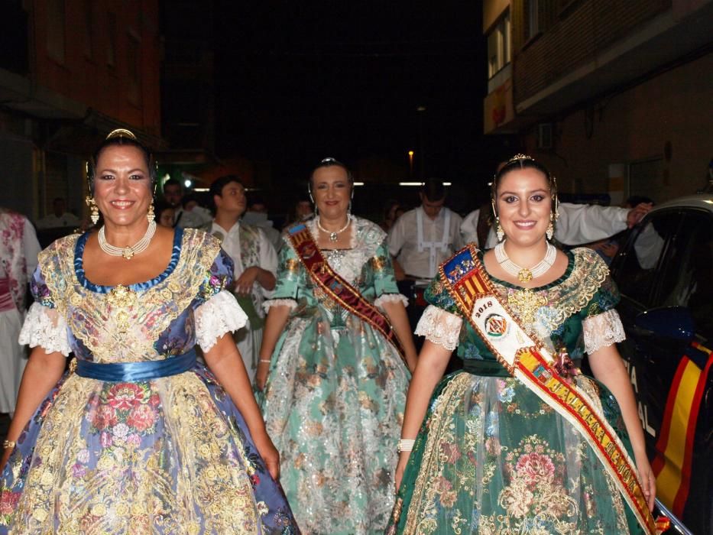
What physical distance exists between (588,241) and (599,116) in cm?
1081

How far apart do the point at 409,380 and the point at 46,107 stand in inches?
526

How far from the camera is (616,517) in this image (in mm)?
3314

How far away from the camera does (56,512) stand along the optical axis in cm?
327

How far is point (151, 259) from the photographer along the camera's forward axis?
11.9 feet

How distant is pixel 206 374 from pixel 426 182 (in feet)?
23.7

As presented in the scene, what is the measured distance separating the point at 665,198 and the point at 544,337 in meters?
10.7

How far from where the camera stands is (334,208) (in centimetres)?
586

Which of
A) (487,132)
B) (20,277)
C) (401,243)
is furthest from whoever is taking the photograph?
(487,132)

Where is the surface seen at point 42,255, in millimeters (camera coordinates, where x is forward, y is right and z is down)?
(3668, -1220, -46)

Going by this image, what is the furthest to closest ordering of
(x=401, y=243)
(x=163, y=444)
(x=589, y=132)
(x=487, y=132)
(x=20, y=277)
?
(x=487, y=132), (x=589, y=132), (x=401, y=243), (x=20, y=277), (x=163, y=444)

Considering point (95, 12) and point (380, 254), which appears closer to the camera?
point (380, 254)

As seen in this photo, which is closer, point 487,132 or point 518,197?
point 518,197

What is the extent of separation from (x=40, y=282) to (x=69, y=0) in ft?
56.3

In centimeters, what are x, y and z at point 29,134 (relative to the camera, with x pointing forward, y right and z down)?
(1800, -623, -254)

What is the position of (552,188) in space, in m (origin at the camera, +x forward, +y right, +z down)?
(3.67, 0.76, -0.31)

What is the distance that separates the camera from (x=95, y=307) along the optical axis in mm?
3457

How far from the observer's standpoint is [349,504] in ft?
17.7

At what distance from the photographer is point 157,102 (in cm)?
2817

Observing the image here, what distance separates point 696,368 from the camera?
385 centimetres

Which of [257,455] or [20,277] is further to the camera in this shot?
[20,277]

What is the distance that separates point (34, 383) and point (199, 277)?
29.6 inches

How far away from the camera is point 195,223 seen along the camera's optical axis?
9.70m
